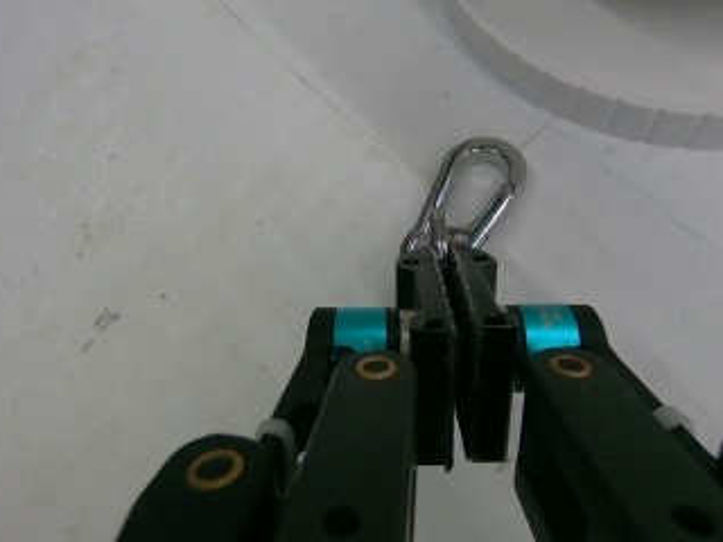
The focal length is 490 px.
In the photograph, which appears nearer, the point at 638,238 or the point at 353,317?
the point at 353,317

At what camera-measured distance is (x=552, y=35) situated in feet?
0.429

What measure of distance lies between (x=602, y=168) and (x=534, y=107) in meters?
0.027

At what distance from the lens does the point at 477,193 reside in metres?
0.139

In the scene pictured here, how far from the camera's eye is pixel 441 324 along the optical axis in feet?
0.246

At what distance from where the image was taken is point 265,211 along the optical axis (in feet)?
0.513

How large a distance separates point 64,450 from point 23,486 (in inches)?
0.64

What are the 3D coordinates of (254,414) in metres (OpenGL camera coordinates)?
(-0.030, -0.040, -0.140)

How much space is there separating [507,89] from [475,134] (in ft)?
0.056

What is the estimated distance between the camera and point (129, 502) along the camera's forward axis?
14.4 centimetres

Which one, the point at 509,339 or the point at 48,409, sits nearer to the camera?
the point at 509,339

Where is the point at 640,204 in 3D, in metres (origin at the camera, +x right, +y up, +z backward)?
(0.075, 0.018, -0.126)

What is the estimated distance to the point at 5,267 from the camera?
179mm

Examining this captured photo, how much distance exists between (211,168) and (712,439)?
0.529 feet

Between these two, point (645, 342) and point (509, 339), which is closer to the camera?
point (509, 339)

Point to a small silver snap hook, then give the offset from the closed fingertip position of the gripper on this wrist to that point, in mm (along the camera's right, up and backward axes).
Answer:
[466,202], offset (15, 26, -28)

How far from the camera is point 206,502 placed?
0.163 ft

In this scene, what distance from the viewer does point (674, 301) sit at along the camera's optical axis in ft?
0.388
